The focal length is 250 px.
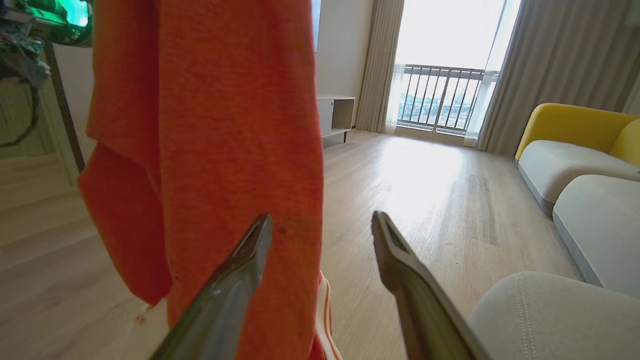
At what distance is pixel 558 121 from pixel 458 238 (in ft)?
5.547

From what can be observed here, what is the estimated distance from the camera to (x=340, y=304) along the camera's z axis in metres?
0.750

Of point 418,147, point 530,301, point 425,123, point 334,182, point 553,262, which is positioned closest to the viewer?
point 530,301

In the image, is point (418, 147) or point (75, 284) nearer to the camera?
point (75, 284)

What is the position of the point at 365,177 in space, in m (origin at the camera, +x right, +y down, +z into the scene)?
(0.321, -0.010, 1.739)

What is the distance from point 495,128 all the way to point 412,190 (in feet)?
6.312

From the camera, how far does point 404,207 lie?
1.365 m

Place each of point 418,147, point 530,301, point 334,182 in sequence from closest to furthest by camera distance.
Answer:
point 530,301, point 334,182, point 418,147

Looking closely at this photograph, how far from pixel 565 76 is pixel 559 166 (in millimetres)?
1762

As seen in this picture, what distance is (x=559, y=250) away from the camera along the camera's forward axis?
3.543 feet

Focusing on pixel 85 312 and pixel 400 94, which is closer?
pixel 85 312

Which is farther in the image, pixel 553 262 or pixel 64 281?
pixel 553 262

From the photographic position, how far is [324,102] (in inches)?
79.59

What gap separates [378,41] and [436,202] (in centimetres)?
249.1

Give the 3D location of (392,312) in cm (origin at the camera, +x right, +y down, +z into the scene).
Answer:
(21.8, 39.7, 73.3)

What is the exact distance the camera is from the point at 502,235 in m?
1.168

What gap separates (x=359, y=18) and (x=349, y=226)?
277.2 cm

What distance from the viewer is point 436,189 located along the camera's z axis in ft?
5.421

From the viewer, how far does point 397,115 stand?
3.451m

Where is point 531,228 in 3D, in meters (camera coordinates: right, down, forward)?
(1.094, 0.253, 1.251)

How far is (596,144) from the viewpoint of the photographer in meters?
1.799

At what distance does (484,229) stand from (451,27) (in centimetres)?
276.4

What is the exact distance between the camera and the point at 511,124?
2.682 m
